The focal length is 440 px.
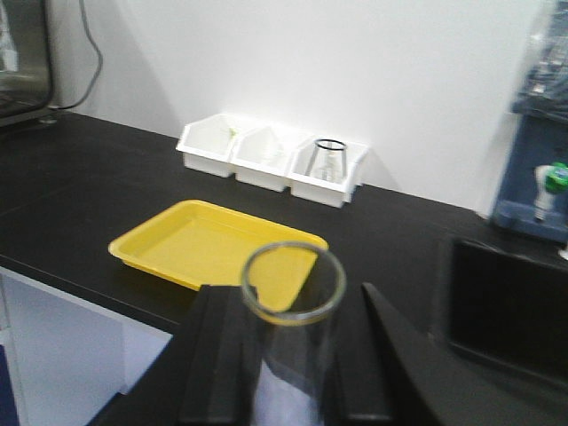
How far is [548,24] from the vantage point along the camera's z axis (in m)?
0.98

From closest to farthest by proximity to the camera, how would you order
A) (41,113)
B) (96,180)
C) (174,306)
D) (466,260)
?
(174,306) → (466,260) → (96,180) → (41,113)

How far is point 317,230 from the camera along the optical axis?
976 millimetres

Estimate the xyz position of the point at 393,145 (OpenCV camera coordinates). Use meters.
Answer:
(0.306, -0.148, 1.215)

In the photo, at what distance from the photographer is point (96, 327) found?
113.1cm

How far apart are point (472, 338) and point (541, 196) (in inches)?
16.10

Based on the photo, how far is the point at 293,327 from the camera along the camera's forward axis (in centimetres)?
9.0

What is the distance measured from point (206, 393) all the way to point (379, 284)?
76.1 cm

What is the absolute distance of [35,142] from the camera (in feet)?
4.21

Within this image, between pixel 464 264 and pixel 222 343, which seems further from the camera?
pixel 464 264

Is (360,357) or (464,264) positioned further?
(464,264)

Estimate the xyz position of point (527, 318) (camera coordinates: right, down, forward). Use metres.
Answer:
(0.552, 0.271, 0.999)

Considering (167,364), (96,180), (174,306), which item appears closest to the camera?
(167,364)

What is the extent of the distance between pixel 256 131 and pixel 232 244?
0.46 metres

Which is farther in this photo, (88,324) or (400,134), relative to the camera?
(400,134)

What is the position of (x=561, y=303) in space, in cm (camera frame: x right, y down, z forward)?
(60.7, 22.8, 96.4)

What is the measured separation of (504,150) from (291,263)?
1160mm

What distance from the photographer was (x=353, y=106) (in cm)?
121.9

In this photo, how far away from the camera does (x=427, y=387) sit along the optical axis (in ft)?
0.25

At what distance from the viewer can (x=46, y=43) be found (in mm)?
1351

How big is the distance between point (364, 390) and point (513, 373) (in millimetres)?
1109

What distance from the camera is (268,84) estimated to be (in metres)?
1.29

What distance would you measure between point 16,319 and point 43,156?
470 millimetres
